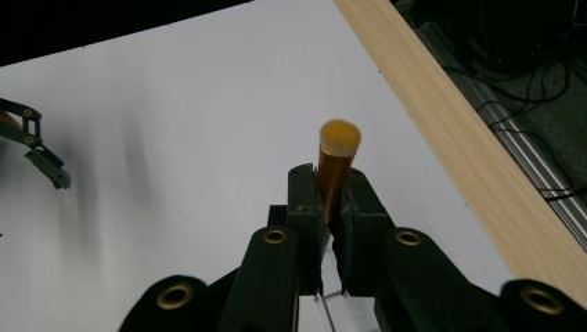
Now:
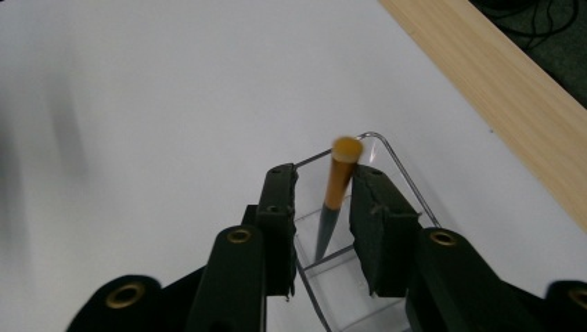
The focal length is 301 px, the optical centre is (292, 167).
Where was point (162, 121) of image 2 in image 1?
[213, 164]
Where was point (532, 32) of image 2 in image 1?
[526, 98]
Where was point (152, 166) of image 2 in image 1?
[203, 200]
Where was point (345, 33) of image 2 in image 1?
[362, 112]
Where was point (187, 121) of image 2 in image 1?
[233, 166]
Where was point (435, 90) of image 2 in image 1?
[427, 168]
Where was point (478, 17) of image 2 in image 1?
[467, 108]
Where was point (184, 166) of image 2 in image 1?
[228, 203]
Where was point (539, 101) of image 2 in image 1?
[506, 184]
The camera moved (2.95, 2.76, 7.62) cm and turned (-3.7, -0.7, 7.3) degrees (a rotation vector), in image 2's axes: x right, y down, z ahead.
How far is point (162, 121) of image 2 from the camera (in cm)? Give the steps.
In image 1: (213, 164)
Lens distortion: small
Without the rotation = (213, 164) rotated by (3.7, 0.7, -7.3) degrees = (216, 154)
Shift in x = 216 - 162 = 54 px
Pixels from centre = 216 - 292 = -76 px
Depth = (focal length · move right - pixels from centre · move ahead) / shift = (301 · 2.95 - (-76) · 7.62) / 54 = (887.95 - (-579.12)) / 54 = 1467.07 / 54 = 27.2 cm
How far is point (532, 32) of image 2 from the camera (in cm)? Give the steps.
In image 1: (526, 98)
Lens distortion: small
Without the rotation = (526, 98) rotated by (3.7, 0.7, -7.3) degrees = (525, 46)
Shift in y = 46 - 32 = 14 px
Pixels from centre = 46 - 167 = -121 px
Depth = (focal length · move down - pixels from centre · move ahead) / shift = (301 · 2.76 - (-121) · 7.62) / 14 = (830.76 - (-922.02)) / 14 = 1752.78 / 14 = 125.2 cm
